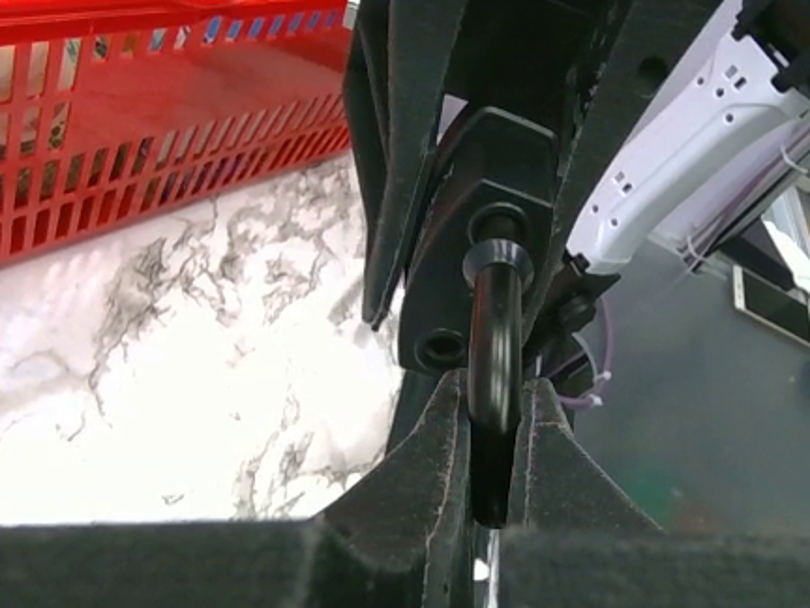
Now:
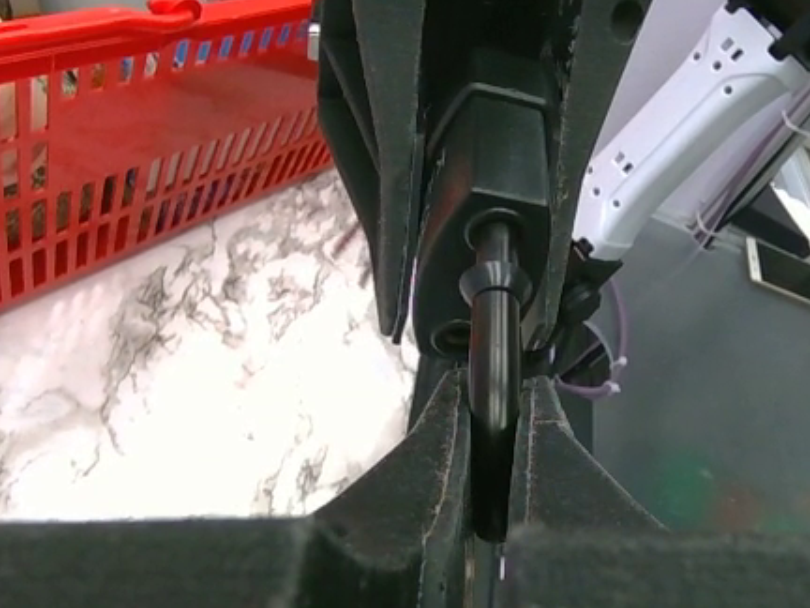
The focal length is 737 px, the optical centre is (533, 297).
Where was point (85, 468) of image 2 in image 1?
[69, 433]
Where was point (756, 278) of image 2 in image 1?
[740, 306]
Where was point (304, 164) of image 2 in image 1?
[311, 150]
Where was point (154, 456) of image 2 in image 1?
[140, 428]
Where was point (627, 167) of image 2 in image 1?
[626, 188]
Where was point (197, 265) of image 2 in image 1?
[197, 240]
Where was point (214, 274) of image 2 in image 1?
[213, 251]
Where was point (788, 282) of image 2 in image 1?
[769, 313]
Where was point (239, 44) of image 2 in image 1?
[269, 26]
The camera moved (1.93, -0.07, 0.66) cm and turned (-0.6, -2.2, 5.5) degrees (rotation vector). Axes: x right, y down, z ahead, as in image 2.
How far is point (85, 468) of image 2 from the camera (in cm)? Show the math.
Same point in image 1: (69, 433)
Lens distortion: small
With the camera's turn undone = (69, 433) rotated by (0.6, 2.2, -5.5) degrees = (123, 463)
Disparity in x = 123 - 85 = 38 px
Pixels from centre = 123 - 533 = -410 px
Depth = (focal length × move right - pixels from centre × move ahead) / disparity = (737 × 1.93 - (-410) × 0.66) / 38 = (1422.41 - (-270.6)) / 38 = 1693.01 / 38 = 44.6 cm
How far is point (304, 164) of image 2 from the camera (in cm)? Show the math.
Same point in image 1: (311, 150)
Lens distortion: small
With the camera's turn undone = (311, 150) rotated by (0.6, 2.2, -5.5) degrees = (328, 164)
Disparity in x = 328 - 304 = 24 px
Pixels from centre = 328 - 533 = -205 px
Depth = (focal length × move right - pixels from centre × move ahead) / disparity = (737 × 1.93 - (-205) × 0.66) / 24 = (1422.41 - (-135.3)) / 24 = 1557.71 / 24 = 64.9 cm
